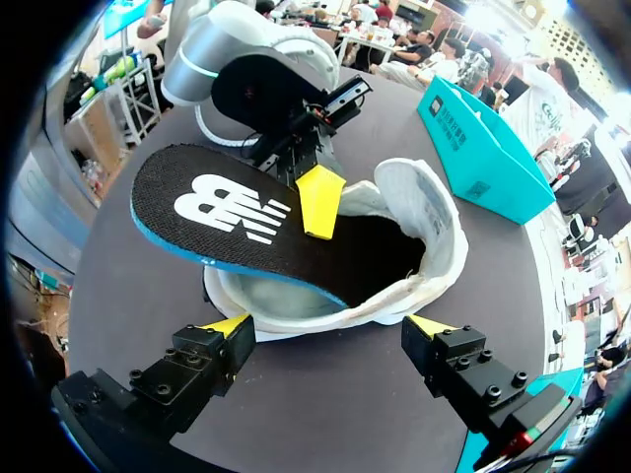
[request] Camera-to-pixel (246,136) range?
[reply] It's 298 millimetres away.
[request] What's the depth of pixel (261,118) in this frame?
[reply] Maybe 140 millimetres.
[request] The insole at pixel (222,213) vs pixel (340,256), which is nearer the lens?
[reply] The insole at pixel (222,213), by the look of it.
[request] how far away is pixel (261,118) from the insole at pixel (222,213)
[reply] Approximately 110 millimetres.
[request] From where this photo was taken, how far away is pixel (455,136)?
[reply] Roughly 334 millimetres.
